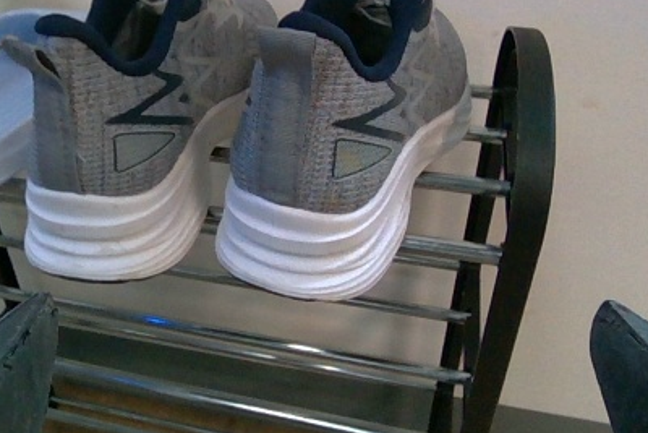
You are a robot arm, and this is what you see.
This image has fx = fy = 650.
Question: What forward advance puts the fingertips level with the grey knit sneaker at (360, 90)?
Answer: 6 inches

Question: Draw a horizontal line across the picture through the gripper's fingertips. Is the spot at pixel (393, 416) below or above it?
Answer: below

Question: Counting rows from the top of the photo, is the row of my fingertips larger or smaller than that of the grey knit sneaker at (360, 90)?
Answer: larger

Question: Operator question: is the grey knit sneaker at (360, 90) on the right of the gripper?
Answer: yes

